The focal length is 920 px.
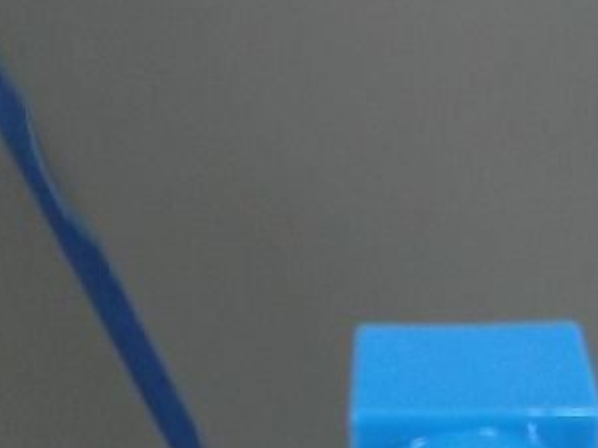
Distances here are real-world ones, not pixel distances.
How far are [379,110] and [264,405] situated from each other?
0.315ft

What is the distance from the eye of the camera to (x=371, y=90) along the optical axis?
26.6 cm

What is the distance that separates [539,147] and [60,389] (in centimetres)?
15.8

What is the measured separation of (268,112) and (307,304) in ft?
0.193

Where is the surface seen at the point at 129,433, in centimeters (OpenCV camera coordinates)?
(-5.0, 6.2, 28.4)

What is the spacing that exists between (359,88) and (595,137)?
7.3 centimetres

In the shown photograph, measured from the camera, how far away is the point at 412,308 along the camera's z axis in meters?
0.281

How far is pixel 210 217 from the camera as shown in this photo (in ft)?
0.893

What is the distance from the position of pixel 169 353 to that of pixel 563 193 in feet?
0.419

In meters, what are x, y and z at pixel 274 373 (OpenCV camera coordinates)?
(-0.007, 0.045, 0.283)

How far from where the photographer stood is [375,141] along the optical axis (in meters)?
0.269

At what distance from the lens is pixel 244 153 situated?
26.9cm

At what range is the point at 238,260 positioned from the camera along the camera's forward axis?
27.5 cm

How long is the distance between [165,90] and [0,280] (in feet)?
0.234

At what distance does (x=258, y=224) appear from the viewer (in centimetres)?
27.3

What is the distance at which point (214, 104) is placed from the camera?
0.265 meters

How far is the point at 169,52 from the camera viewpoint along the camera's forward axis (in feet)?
0.857

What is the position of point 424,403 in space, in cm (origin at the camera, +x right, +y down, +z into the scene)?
(1.7, 2.4, 12.6)
